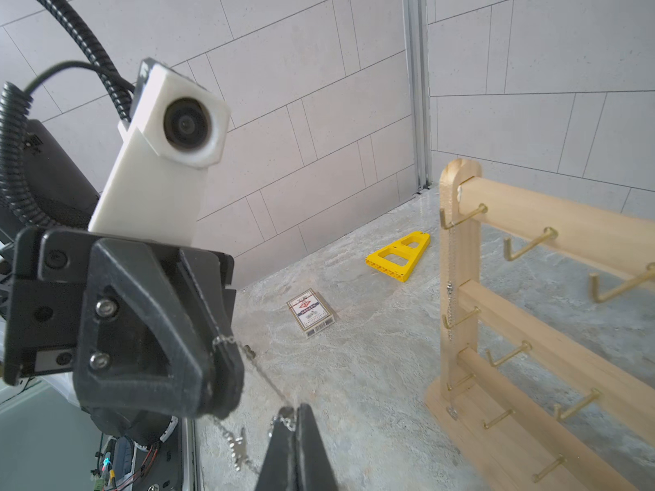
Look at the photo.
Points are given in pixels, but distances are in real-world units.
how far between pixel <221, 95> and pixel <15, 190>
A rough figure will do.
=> roughly 515 millimeters
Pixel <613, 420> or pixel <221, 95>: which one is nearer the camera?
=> Pixel <613, 420>, I think.
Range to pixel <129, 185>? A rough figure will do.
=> Looks like 130 millimeters.
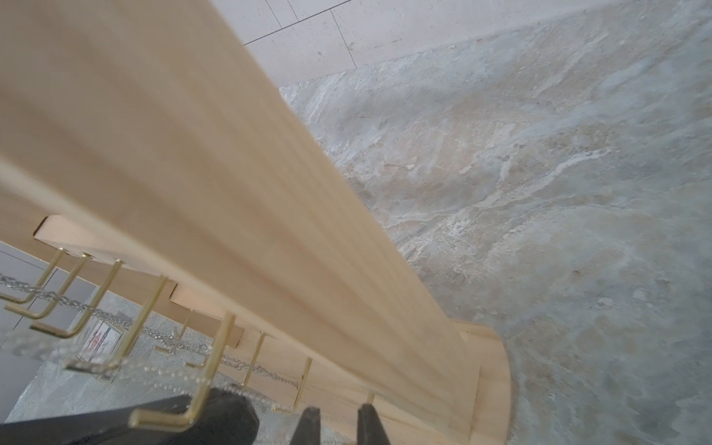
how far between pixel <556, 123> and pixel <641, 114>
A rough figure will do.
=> roughly 51 millimeters
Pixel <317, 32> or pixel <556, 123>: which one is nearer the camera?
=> Pixel <556, 123>, I think.
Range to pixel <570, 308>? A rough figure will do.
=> Looks like 203 millimeters.
